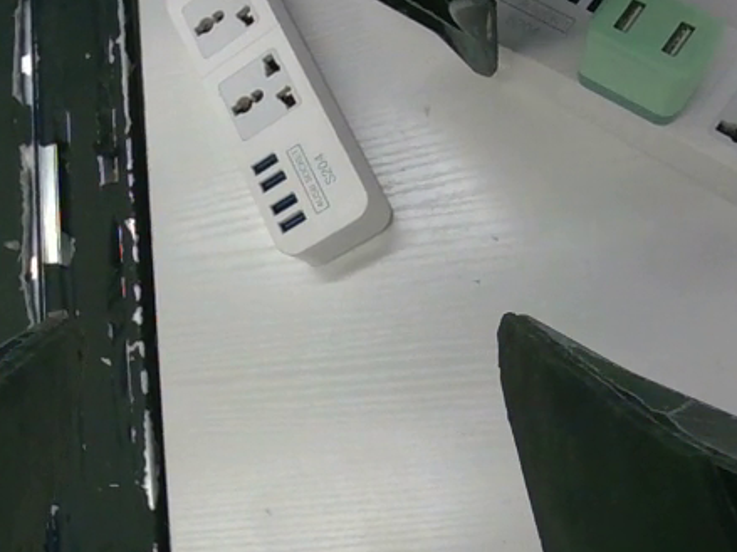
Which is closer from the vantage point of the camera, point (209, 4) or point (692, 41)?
point (692, 41)

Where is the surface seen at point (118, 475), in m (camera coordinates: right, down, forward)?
(-0.126, 0.100, 0.356)

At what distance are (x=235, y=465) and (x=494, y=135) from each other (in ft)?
0.645

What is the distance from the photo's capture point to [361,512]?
0.328 meters

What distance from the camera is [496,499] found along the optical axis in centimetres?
31.6

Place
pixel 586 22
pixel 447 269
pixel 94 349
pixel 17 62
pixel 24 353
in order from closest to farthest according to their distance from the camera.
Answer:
pixel 24 353 < pixel 586 22 < pixel 447 269 < pixel 94 349 < pixel 17 62

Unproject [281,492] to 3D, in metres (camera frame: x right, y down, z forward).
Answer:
(-0.041, 0.100, 0.337)

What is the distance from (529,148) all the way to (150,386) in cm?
21.7

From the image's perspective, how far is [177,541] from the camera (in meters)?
0.345

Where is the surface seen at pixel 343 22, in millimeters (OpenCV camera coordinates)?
(-13, -129, 364)

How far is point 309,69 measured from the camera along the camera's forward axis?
0.343 m

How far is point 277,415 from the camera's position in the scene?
34.3cm

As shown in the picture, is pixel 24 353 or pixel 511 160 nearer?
pixel 24 353

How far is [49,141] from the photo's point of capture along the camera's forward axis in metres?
0.395

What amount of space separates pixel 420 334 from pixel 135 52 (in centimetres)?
22.7

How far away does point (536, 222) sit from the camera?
32.9 centimetres

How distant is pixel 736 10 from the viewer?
322mm

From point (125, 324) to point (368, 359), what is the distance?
13.0 cm

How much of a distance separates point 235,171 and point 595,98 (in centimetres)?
17.3

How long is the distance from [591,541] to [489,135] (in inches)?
10.00

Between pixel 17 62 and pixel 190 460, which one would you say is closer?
pixel 190 460

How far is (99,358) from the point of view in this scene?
0.368 metres

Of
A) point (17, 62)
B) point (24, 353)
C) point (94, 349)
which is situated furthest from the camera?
point (17, 62)
